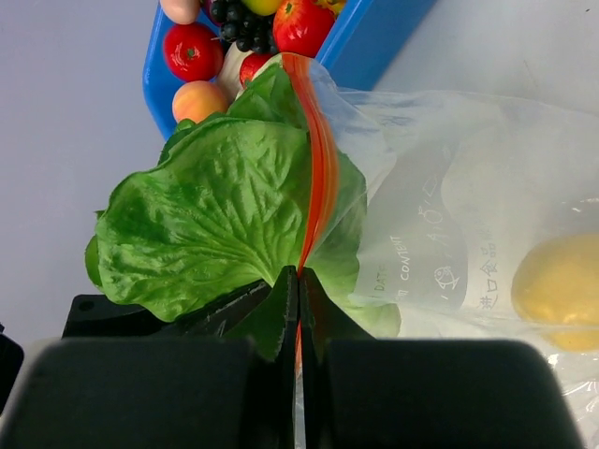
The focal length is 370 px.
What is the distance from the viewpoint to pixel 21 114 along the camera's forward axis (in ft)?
1.813

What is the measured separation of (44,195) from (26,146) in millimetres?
79

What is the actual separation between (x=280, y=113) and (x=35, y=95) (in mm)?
579

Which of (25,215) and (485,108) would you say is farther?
(25,215)

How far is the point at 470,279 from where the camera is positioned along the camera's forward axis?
34.9cm

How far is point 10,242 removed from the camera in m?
0.571

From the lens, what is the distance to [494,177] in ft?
1.076

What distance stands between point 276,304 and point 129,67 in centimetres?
68.9

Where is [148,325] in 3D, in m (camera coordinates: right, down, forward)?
(-0.090, 0.056, 0.211)

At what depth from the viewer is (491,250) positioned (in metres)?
0.338

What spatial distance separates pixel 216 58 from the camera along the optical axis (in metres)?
0.492

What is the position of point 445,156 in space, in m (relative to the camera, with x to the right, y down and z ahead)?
(0.139, -0.070, 0.355)

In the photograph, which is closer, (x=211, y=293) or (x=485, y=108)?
(x=211, y=293)

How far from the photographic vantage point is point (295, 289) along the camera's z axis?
0.391 ft

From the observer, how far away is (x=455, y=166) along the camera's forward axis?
350 mm

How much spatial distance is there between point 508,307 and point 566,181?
0.119 meters
